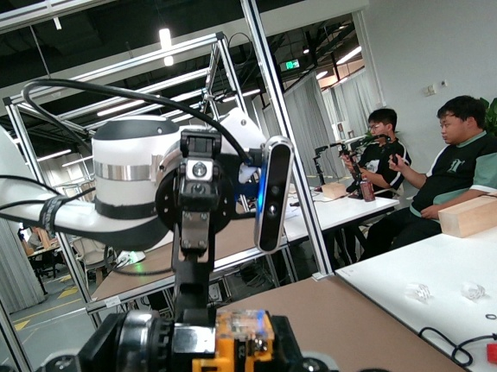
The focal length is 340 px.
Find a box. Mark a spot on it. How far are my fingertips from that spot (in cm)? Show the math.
Where the fingertips would meet: at (200, 330), depth ≈ 16.4 cm
Box: at (465, 219), depth ≈ 119.4 cm
Forward = object depth - fingertip depth = 119.4 - 16.4 = 103.0 cm
Right of the fingertips ≈ 88.6 cm
Down from the fingertips ≈ -2.0 cm
Distance = √(forward² + right² + down²) = √(103.0² + 88.6² + (-2.0)²) = 135.9 cm
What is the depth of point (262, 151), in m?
0.280
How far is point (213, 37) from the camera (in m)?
1.754
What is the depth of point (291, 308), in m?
1.097
